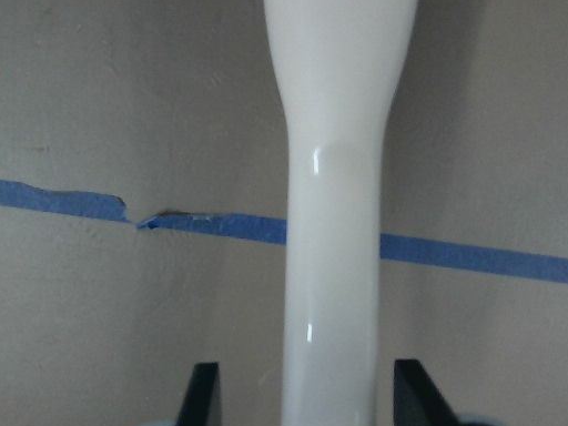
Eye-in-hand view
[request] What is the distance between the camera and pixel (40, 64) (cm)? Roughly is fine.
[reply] 17 centimetres
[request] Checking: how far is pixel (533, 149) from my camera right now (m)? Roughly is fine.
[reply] 0.18 metres
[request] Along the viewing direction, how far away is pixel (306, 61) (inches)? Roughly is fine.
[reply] 5 inches
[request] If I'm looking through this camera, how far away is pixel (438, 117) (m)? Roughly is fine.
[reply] 0.18 metres
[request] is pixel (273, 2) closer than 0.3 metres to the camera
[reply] Yes
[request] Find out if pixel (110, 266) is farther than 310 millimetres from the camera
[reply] No
